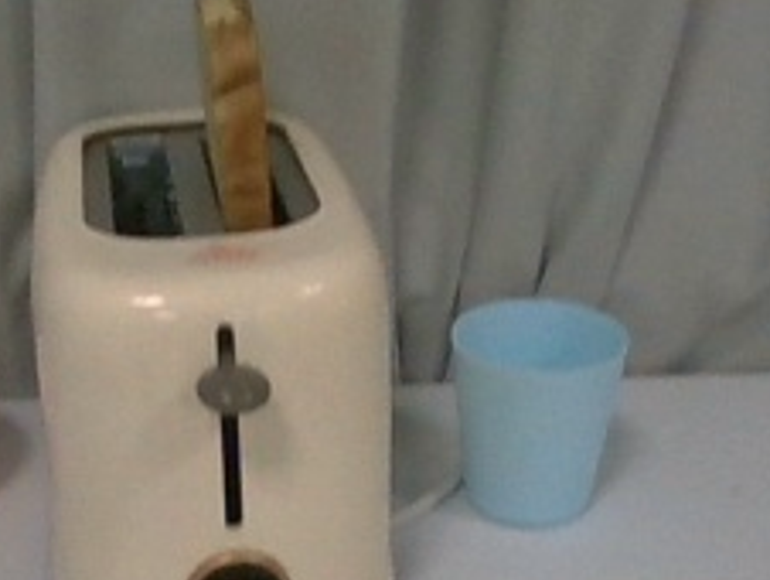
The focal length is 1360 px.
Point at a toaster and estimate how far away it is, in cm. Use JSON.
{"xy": [212, 366], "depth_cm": 45.0}
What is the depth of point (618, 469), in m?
0.644
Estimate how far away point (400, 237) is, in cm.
66.2
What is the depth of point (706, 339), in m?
0.709
